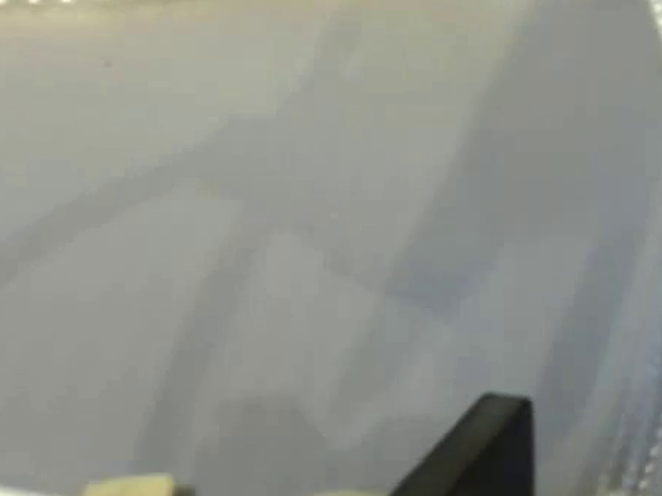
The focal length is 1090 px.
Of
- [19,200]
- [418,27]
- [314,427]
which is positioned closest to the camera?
[314,427]

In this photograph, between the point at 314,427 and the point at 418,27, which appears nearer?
the point at 314,427

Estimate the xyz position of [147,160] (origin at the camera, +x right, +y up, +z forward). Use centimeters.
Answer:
(-2.9, 1.4, 18.6)

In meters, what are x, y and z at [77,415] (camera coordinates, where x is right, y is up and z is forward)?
(-0.033, -0.022, 0.153)

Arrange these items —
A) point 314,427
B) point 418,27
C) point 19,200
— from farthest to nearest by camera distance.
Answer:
point 418,27
point 19,200
point 314,427

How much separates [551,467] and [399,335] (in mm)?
31

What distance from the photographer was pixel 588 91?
8.28 inches

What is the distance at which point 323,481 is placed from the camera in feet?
0.491

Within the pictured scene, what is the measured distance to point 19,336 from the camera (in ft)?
0.528

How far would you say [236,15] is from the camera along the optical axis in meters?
0.214

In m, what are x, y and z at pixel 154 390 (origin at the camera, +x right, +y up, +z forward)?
(-0.024, -0.020, 0.157)

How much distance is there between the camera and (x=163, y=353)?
0.530 ft

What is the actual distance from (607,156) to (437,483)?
0.324ft

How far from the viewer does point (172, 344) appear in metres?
0.163

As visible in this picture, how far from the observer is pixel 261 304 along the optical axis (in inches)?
6.67

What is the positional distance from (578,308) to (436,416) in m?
0.033

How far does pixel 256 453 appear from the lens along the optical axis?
0.498ft

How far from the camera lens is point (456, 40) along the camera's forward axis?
21.7cm

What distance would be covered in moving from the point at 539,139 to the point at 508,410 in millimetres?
79

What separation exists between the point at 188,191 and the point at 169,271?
0.017 meters

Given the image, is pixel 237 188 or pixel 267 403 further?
pixel 237 188

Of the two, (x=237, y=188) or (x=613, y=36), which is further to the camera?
(x=613, y=36)

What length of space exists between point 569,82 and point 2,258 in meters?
0.108
